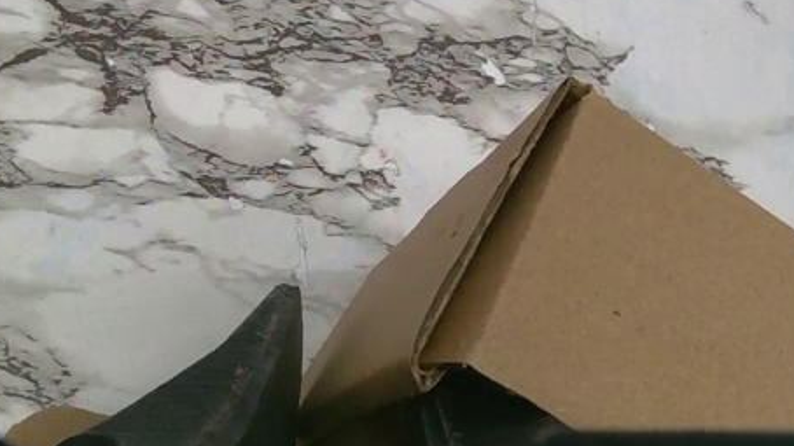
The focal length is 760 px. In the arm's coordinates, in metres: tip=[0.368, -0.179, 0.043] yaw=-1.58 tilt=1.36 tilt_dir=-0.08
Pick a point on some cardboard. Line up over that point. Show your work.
Cardboard: pixel (597, 278)
Where the gripper would land: (353, 303)
Error right in the image ≈ 0.013 m
Error up in the image ≈ -0.016 m, after correcting for the viewing angle (in raw pixels, the point is above the landing spot)
Image right, in the arm's axes = (cos(yaw), sin(yaw)) = (cos(-1.58), sin(-1.58)) = (-0.009, -1.000)
Image up, in the arm's axes = (-sin(yaw), cos(yaw)) = (1.000, -0.009)
Move = error right × image right + error up × image up = 0.013 × (-0.009, -1.000) + (-0.016) × (1.000, -0.009) = (-0.016, -0.013) m
Goal = tip + move = (0.368, -0.179) + (-0.016, -0.013) = (0.352, -0.192) m
Length of the move = √((-0.016)² + (-0.013)²) = 0.021 m
Lined up before the move (within 0.02 m)? 0.021 ≥ 0.02, so no
